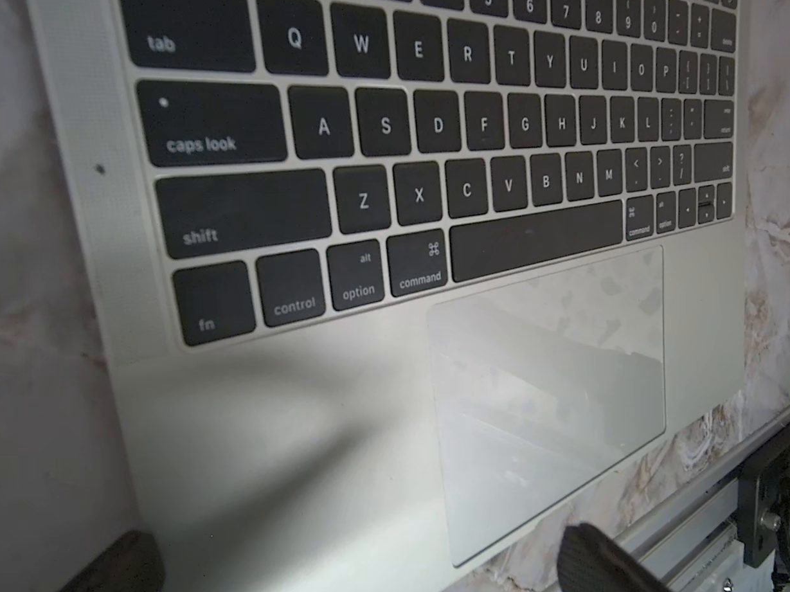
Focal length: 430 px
For a straight-on approach to the trackpad at <545, 348>, shift the end effector 7.0 centimeters to the right and 0.0 centimeters up.
For a straight-on approach to the laptop at <399, 121>, shift the end effector 1.1 centimeters to the right and 7.6 centimeters up.
The remaining forward travel before the fingers are even with the laptop at <399, 121> is 6.6 centimeters.
The forward offset of the trackpad at <545, 348> from the gripper's fingertips along the approach axis is 7.6 centimeters.
